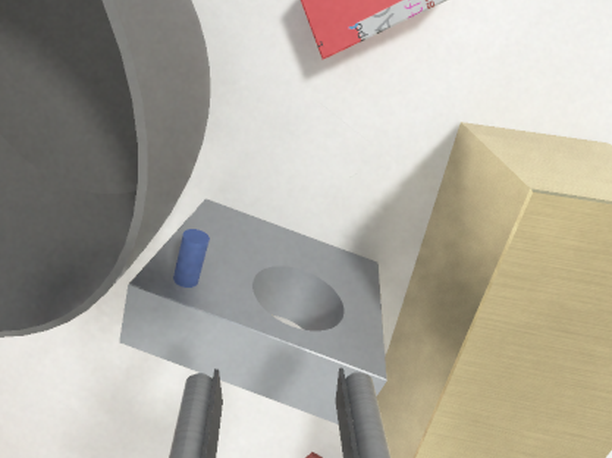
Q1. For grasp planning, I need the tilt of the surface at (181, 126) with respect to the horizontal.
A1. approximately 86°

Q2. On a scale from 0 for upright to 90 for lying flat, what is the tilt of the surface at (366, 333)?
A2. approximately 0°

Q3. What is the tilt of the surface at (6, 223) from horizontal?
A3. approximately 78°

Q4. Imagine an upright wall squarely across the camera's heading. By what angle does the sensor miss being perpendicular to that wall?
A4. approximately 26°

